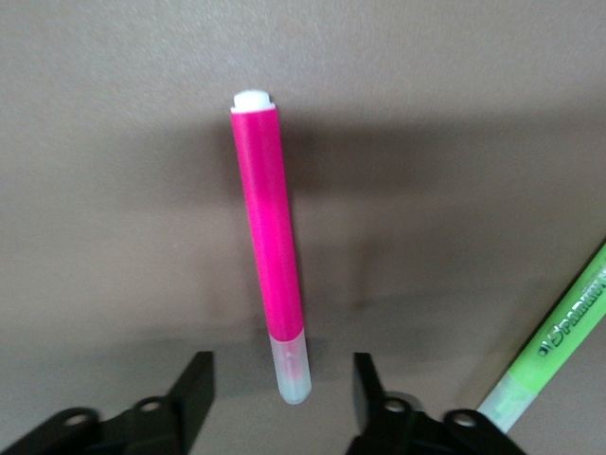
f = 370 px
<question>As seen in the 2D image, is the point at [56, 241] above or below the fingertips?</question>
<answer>Above.</answer>
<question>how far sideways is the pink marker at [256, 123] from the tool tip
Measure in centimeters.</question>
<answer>Left: 0.6 centimetres.</answer>
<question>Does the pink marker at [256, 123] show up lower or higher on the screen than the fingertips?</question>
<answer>Higher.</answer>
